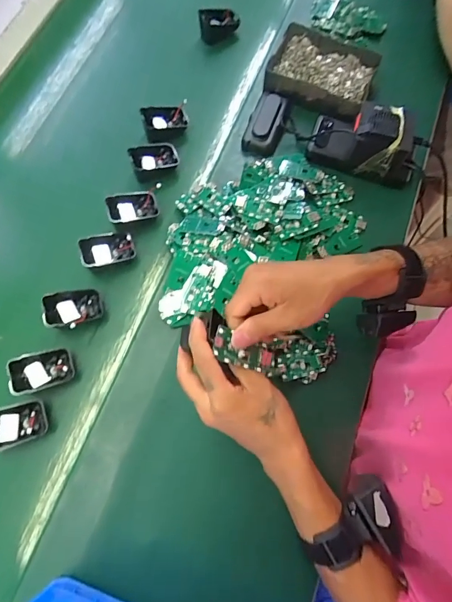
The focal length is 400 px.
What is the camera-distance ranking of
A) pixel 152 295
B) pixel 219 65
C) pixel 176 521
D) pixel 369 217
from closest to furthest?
pixel 176 521
pixel 152 295
pixel 369 217
pixel 219 65

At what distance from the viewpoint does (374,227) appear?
22.62 inches

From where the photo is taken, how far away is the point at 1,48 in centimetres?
72.9

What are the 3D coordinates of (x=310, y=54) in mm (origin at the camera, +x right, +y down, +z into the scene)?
(139, -405, 652)

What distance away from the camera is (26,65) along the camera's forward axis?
888mm

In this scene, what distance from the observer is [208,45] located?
2.326ft

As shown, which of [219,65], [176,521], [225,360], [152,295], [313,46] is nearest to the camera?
[225,360]

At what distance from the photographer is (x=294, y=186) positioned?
570 millimetres

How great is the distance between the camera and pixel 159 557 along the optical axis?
1.442 ft

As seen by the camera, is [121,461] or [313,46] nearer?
[121,461]

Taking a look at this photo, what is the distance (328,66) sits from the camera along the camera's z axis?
0.65 meters

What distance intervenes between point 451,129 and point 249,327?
2.296 ft

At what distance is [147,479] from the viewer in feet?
1.54

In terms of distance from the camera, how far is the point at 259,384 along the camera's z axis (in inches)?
14.99

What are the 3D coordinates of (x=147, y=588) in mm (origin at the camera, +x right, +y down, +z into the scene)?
(-83, 304, 419)

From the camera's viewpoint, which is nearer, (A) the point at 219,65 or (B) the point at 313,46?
(B) the point at 313,46

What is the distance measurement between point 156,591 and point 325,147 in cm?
59.8

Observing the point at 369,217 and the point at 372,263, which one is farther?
the point at 369,217

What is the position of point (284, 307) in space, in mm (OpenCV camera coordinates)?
(53, 6, 362)

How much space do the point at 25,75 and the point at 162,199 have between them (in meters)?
0.61

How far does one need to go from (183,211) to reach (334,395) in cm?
32.2

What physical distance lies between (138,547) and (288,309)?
12.41 inches

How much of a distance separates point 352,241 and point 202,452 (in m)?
0.35
